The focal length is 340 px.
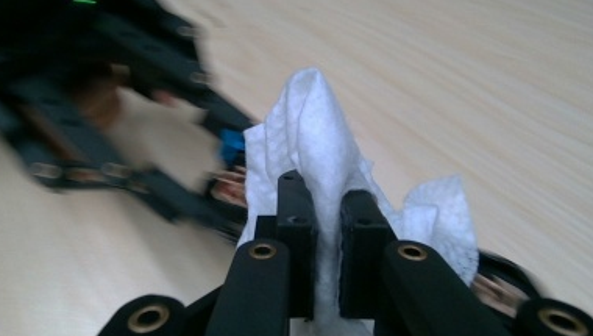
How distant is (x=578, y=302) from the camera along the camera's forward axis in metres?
0.17

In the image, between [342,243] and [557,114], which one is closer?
[342,243]

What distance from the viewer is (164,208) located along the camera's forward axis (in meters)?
0.13

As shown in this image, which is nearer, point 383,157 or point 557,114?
point 383,157

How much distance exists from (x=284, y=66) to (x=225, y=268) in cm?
17.4

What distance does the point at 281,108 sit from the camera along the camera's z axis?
0.12m

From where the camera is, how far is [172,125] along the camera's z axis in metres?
0.23

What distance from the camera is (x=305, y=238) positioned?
2.94 inches

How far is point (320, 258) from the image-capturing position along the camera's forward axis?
8.6cm

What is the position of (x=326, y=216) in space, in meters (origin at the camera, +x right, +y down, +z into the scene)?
(0.008, 0.013, 0.088)

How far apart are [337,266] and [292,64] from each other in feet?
0.74

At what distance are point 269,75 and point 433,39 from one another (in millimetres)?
153

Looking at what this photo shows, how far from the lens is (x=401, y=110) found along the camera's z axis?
24.8 cm

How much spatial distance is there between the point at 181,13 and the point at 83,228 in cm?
24.1

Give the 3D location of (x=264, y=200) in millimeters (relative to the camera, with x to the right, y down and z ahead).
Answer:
(-9, 10, 99)

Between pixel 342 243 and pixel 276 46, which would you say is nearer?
pixel 342 243

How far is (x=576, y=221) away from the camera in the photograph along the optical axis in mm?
194

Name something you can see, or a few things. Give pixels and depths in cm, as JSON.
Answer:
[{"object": "white wipe", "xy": [312, 141], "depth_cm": 9.3}]
